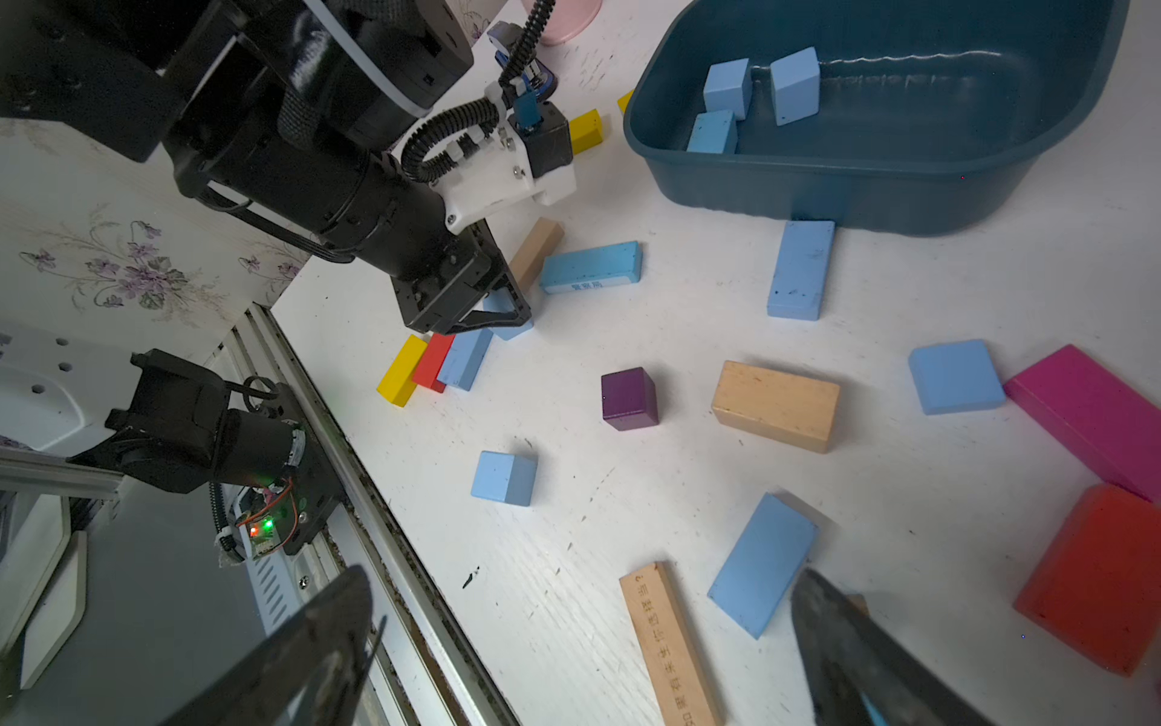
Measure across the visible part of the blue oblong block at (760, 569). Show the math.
Real span ≈ 6.1 cm
Endpoints: (731, 618), (796, 510)
Apparent span = √((796 − 731)² + (618 − 510)²) = 126 px
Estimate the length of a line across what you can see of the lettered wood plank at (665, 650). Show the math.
Real span ≈ 2.8 cm
Endpoints: (643, 658), (693, 642)
Apparent span = √((693 − 643)² + (658 − 642)²) = 52 px
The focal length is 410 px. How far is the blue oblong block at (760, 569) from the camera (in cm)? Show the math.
Distance from the camera = focal length × real span / apparent span = 410 × 6.1 / 126 = 19.8 cm
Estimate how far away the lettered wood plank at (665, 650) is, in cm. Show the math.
Distance from the camera = focal length × real span / apparent span = 410 × 2.8 / 52 = 22.1 cm
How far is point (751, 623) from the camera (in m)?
0.201
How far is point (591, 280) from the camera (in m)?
0.329
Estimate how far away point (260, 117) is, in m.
0.176
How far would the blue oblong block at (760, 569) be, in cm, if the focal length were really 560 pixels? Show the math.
Distance from the camera = focal length × real span / apparent span = 560 × 6.1 / 126 = 27.1 cm
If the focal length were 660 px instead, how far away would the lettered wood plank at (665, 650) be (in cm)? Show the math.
Distance from the camera = focal length × real span / apparent span = 660 × 2.8 / 52 = 35.5 cm
